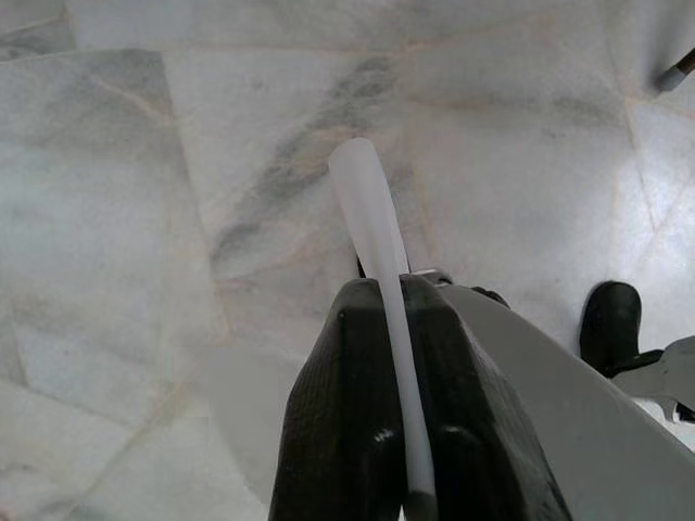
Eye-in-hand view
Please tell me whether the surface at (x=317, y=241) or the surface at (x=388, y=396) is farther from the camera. surface at (x=317, y=241)
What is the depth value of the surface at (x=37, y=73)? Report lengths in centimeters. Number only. 68.0
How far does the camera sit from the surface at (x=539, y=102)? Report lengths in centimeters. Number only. 61.4
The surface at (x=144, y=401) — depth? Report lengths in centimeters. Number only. 68.0
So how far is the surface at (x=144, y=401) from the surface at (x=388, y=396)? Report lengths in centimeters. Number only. 72.5
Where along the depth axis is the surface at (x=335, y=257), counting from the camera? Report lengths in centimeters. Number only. 63.7
